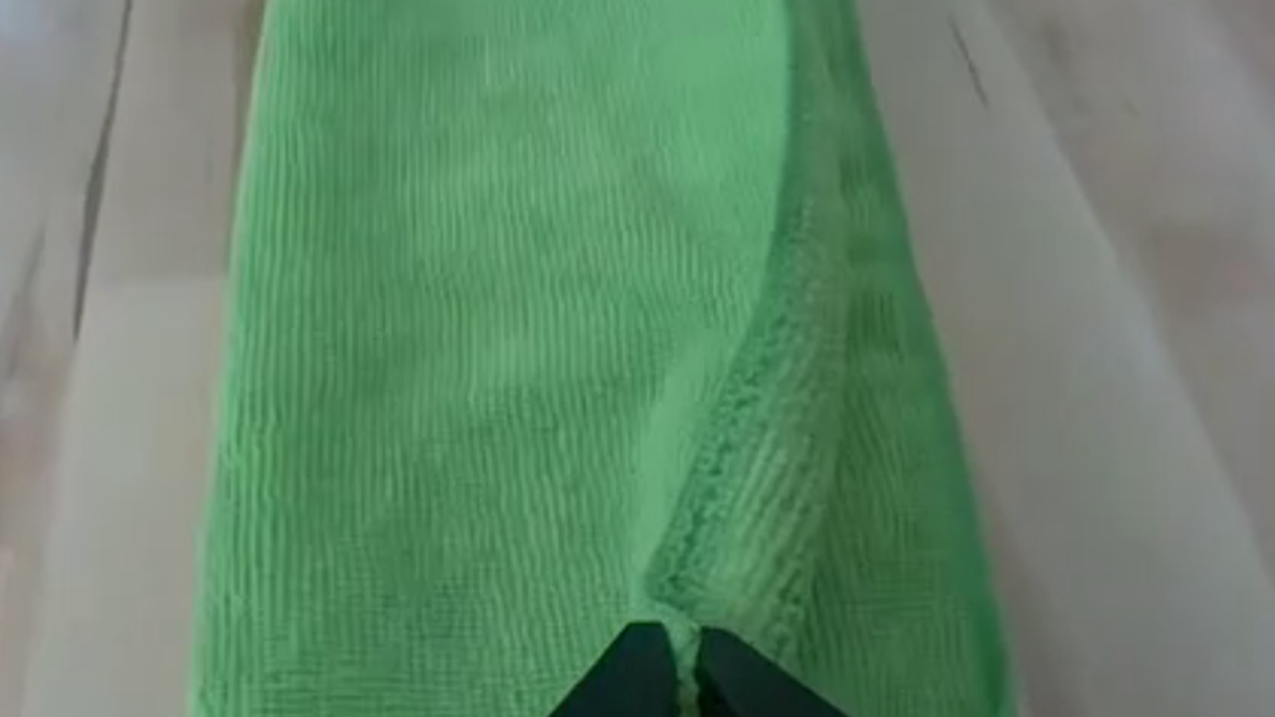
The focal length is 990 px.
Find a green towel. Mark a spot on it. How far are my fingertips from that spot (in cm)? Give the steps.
Where the fingertips would meet: at (679, 667), depth ≈ 11.0 cm
Green towel: at (590, 426), depth ≈ 17.8 cm
Forward = object depth − fingertip depth = 17.8 − 11.0 = 6.8 cm
Right of the fingertips ≈ -1.0 cm
Down from the fingertips ≈ -3.1 cm
Distance = √(forward² + right² + down²) = √(6.8² + (-1.0)² + (-3.1)²) = 7.5 cm
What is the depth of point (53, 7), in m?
0.274
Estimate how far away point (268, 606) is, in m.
0.167
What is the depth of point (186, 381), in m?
0.208
